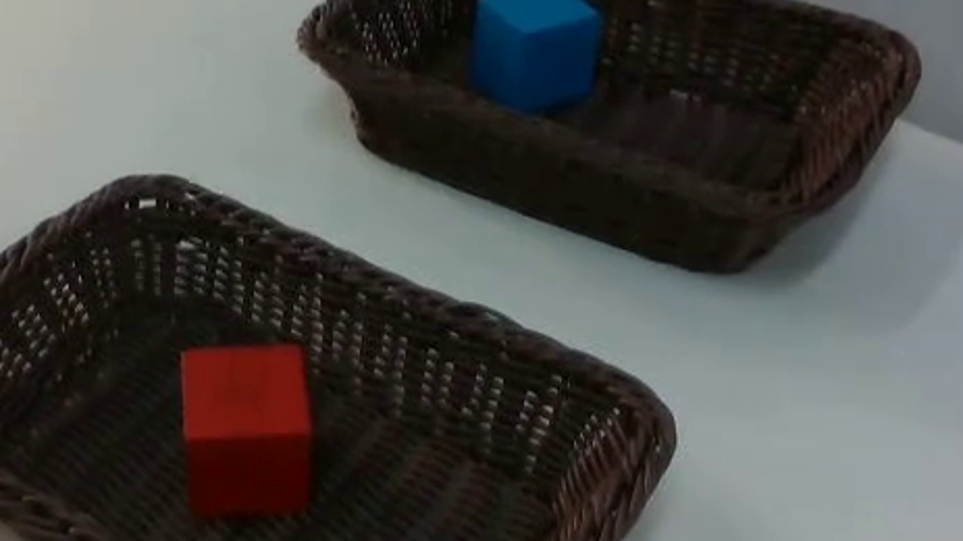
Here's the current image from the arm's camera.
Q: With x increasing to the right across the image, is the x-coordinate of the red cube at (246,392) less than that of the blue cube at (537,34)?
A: yes
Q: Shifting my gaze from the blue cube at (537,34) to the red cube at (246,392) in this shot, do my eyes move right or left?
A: left
